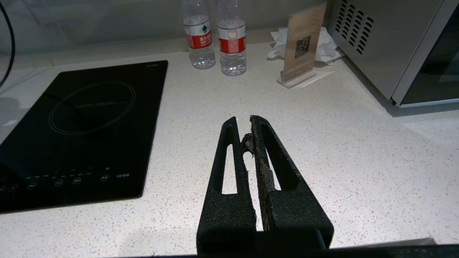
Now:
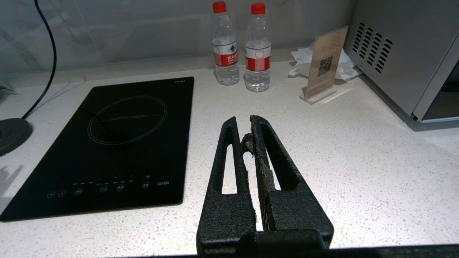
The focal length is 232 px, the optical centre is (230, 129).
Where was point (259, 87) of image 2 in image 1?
[235, 71]
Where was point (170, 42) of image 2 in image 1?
[142, 23]
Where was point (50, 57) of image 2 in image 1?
[10, 39]
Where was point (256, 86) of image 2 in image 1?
[233, 69]
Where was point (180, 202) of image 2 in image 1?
[140, 195]
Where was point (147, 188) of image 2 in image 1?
[106, 181]
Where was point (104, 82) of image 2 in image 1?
[72, 67]
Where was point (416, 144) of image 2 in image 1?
[393, 130]
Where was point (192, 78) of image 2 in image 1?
[165, 62]
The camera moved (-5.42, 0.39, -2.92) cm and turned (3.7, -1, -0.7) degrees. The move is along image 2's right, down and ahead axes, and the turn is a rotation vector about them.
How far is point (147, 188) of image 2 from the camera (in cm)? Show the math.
Same point in image 1: (106, 181)
Lens distortion: small
Corrected for the turn = (106, 181) rotated by (-3.7, 1, 0.7) degrees = (108, 195)
Parallax in x = 108 − 147 = -39 px
Pixels from centre = 108 − 230 = -122 px
Depth = (focal length × move right − pixels from centre × move ahead) ÷ parallax = (232 × (-5.42) − (-122) × (-2.92)) ÷ (-39) = (-1257.44 − 356.24) ÷ (-39) = -1613.68 ÷ (-39) = 41.4 cm
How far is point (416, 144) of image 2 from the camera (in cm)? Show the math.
Same point in image 1: (393, 130)
Lens distortion: small
Corrected for the turn = (393, 130) rotated by (-3.7, 1, 0.7) degrees = (399, 147)
Parallax in x = 399 − 416 = -17 px
Pixels from centre = 399 − 230 = 169 px
Depth = (focal length × move right − pixels from centre × move ahead) ÷ parallax = (232 × (-5.42) − 169 × (-2.92)) ÷ (-17) = (-1257.44 − (-493.48)) ÷ (-17) = -763.96 ÷ (-17) = 44.9 cm
